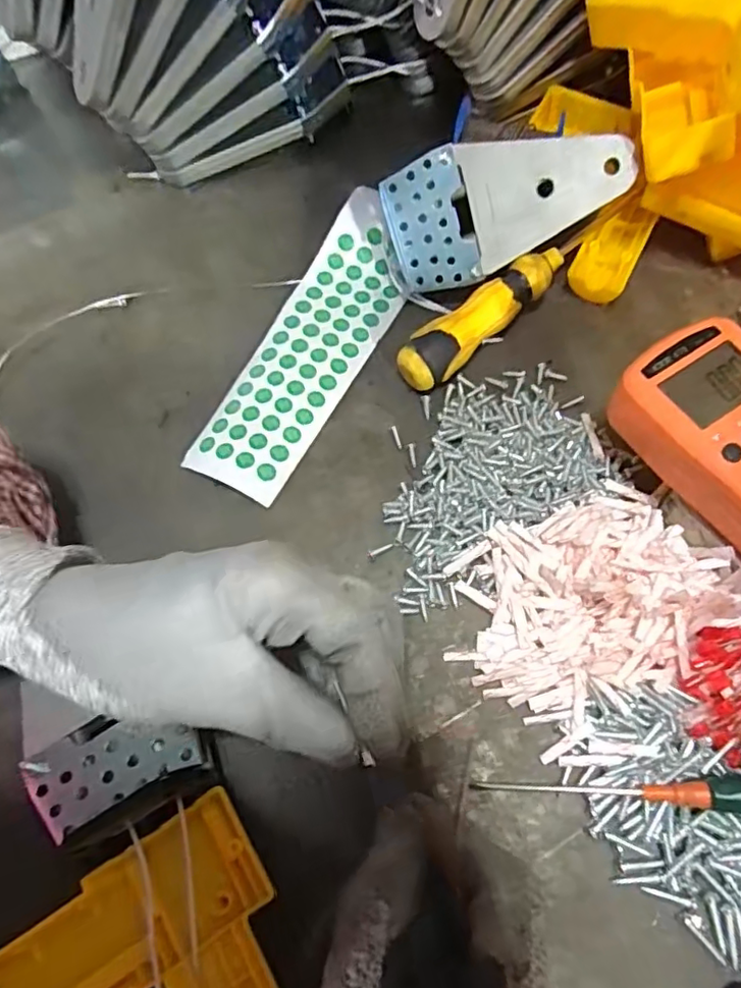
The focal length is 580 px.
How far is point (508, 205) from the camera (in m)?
0.33
